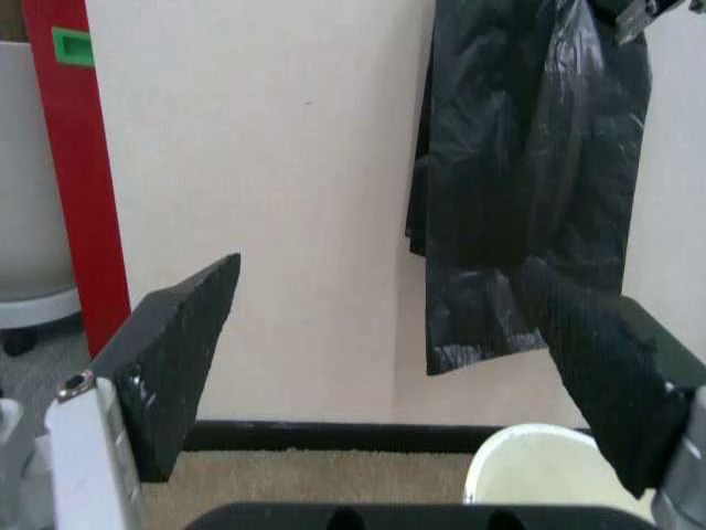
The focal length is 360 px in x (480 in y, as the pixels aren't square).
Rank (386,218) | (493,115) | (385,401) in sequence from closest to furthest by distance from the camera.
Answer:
(493,115)
(386,218)
(385,401)

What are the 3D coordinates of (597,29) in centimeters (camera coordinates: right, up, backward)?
(29.9, 21.8, -43.2)

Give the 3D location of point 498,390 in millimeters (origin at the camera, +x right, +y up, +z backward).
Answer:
(286, -183, -702)

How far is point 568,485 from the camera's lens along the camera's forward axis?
17.15 inches

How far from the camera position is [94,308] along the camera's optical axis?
0.71m

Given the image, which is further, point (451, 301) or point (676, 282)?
point (676, 282)

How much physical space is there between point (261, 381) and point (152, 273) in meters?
0.23

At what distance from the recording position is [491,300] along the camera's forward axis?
1.640ft

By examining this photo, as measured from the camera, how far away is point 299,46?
1.530ft

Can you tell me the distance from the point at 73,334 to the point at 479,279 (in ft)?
3.11

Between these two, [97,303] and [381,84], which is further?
[97,303]

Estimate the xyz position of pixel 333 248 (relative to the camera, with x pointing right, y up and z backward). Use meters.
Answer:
(-0.031, 0.021, -0.569)

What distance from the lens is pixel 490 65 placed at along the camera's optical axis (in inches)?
16.66

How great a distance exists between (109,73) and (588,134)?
0.63 meters

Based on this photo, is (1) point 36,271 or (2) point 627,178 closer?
(2) point 627,178

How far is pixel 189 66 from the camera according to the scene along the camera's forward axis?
0.46 meters

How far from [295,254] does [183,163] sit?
0.617 feet

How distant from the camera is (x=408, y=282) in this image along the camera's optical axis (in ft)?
1.98

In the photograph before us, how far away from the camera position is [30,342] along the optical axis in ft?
2.65

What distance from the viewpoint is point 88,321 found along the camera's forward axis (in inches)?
28.37

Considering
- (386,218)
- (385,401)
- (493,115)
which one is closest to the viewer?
(493,115)

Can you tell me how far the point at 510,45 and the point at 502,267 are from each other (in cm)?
21.2

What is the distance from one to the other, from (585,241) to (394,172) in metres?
0.29
